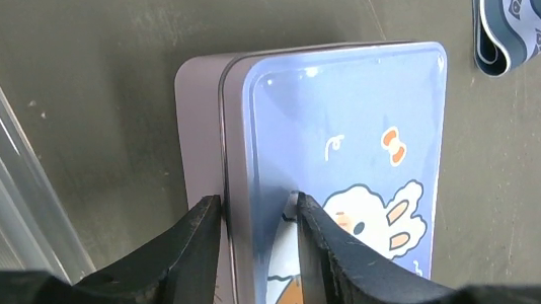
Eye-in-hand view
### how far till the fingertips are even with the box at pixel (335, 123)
About 26 mm, forward only.

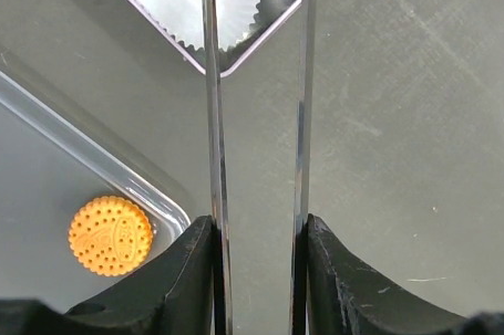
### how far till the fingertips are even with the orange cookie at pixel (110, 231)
About 54 mm, forward only.

